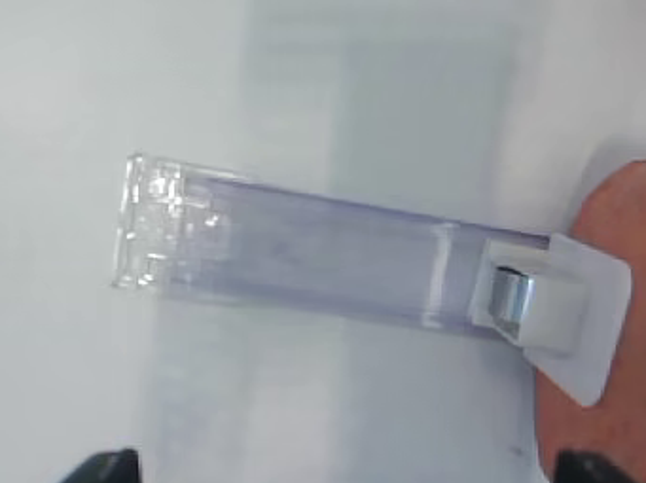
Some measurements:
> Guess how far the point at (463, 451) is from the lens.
29.8 centimetres
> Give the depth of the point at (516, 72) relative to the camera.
27.7 centimetres
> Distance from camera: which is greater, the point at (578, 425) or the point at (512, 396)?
the point at (512, 396)
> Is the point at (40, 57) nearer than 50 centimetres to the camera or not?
yes
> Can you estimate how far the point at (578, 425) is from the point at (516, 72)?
10.5 centimetres
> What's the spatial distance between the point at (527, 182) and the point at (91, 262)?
13.3 centimetres
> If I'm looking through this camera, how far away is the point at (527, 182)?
28.3 centimetres
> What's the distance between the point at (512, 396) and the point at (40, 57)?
17.5 centimetres
